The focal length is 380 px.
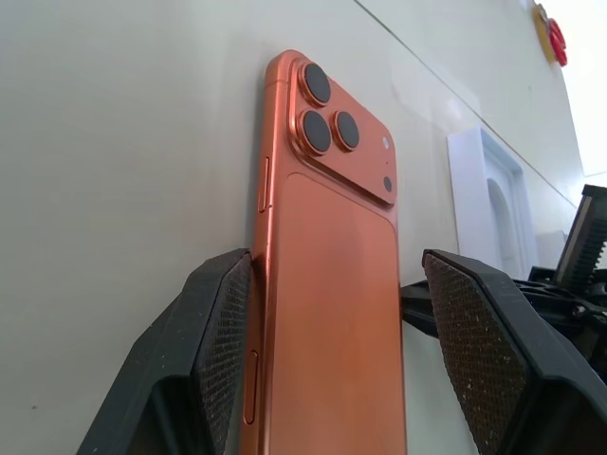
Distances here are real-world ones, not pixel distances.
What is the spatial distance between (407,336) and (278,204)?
9.7 cm

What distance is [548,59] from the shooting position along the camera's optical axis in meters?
0.633

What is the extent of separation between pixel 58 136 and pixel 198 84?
4.3 cm

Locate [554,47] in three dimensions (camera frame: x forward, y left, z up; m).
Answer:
(0.630, -0.425, 0.309)

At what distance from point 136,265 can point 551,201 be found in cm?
50.8

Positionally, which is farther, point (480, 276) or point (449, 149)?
point (449, 149)

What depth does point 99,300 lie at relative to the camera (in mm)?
79

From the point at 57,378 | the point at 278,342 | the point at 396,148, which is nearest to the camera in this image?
the point at 57,378

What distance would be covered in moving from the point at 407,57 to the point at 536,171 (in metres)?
0.288

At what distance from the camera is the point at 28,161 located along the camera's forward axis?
0.077 metres

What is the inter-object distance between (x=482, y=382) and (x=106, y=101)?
10.3 cm

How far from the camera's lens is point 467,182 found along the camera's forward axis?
0.240 metres

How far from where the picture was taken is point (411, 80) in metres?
0.228

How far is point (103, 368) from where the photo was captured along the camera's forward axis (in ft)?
0.252

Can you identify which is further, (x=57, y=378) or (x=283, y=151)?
(x=283, y=151)

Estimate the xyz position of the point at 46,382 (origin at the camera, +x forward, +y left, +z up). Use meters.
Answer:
(0.072, 0.050, -0.030)

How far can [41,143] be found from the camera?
7.9cm

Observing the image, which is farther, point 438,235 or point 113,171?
point 438,235

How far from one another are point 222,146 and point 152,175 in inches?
0.98

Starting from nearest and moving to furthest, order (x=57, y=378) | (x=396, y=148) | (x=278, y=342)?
(x=57, y=378) < (x=278, y=342) < (x=396, y=148)

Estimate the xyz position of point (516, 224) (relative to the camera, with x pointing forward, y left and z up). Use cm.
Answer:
(29.4, -16.7, 0.4)

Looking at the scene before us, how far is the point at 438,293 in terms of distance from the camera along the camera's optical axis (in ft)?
0.312

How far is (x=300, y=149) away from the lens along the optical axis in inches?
4.77
